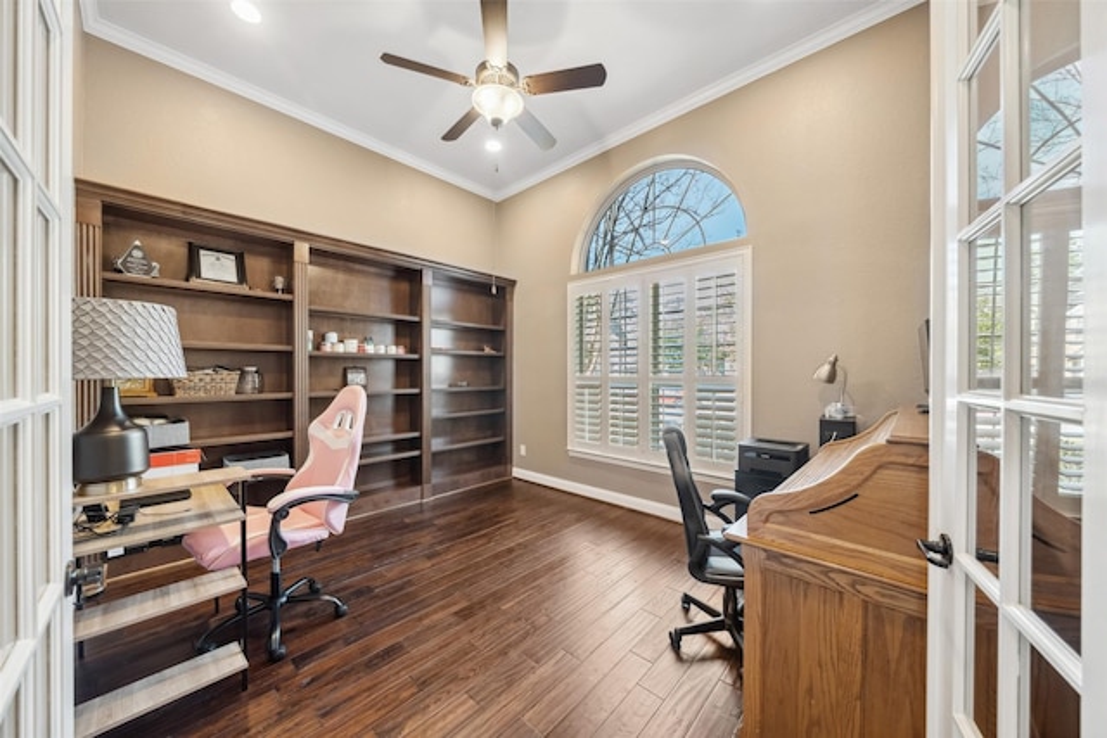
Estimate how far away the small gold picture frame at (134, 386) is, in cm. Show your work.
Edges: (119, 388), (155, 387)
True span ≈ 23.0 cm
Apparent span = √((155 - 119)² + (388 - 387)²) = 36 px
Focal length ≈ 400 px
Depth = focal length × true span / apparent span = 400 × 23.0 / 36 = 255.6 cm
